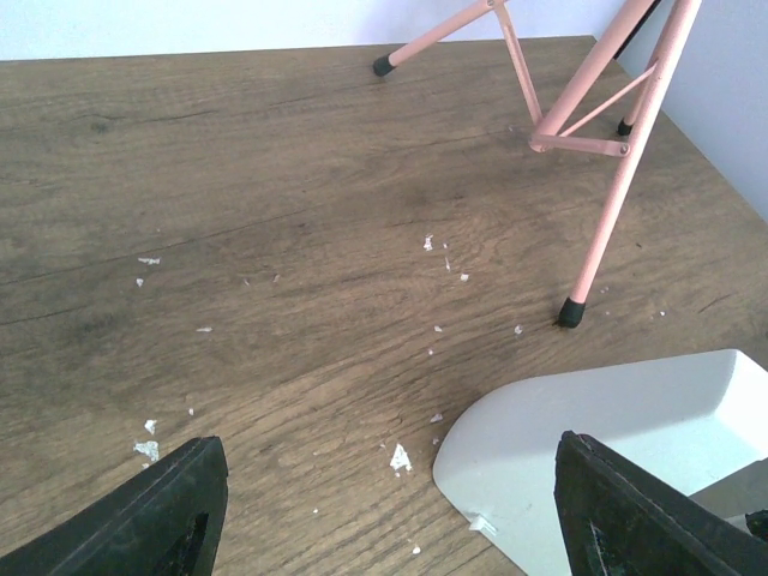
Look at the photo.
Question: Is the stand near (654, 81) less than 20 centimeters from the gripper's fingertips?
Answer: No.

